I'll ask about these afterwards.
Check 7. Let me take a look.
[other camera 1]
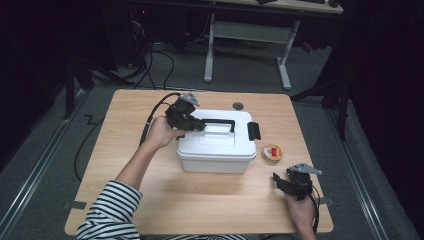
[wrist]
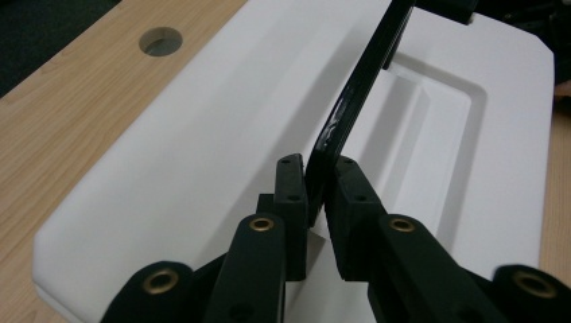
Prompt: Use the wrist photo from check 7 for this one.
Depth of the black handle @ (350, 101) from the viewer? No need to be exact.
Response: 4 inches.

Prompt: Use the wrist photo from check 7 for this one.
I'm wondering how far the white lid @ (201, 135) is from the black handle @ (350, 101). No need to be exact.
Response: 3 inches.

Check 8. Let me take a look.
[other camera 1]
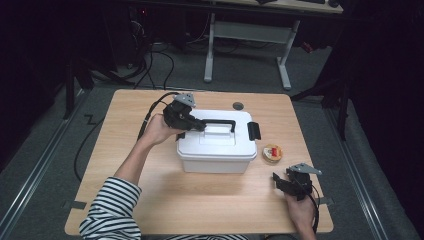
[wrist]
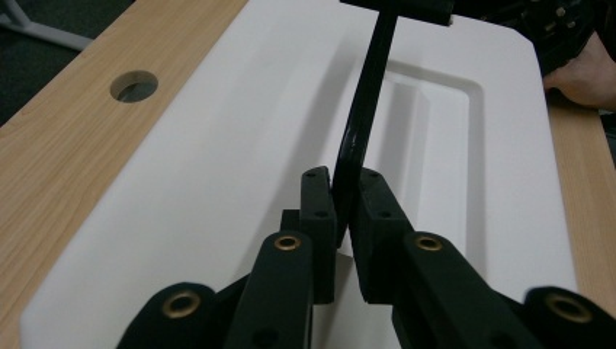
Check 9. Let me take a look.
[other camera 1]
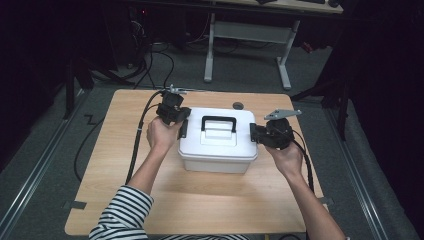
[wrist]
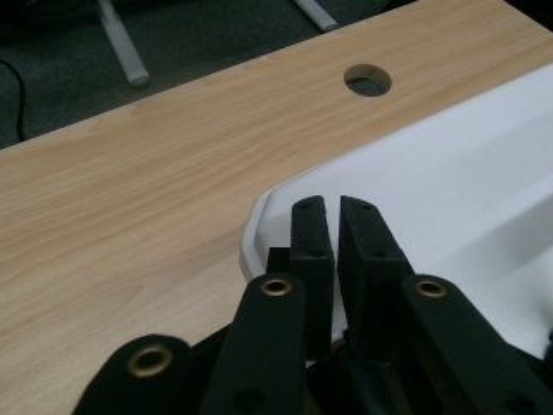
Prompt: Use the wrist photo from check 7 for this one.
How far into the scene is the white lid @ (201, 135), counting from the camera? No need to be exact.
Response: 6 inches.

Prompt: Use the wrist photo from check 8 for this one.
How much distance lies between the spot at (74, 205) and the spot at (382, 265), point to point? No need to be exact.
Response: 11 inches.

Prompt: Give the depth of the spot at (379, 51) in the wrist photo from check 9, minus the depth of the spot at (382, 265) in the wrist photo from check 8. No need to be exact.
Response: 13 inches.

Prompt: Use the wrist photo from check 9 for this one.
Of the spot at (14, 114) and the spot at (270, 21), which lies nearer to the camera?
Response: The spot at (14, 114).

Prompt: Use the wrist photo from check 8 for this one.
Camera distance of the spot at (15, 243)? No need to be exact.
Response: 10 inches.

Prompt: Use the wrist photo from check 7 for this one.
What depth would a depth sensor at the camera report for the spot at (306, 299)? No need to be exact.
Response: 4 inches.

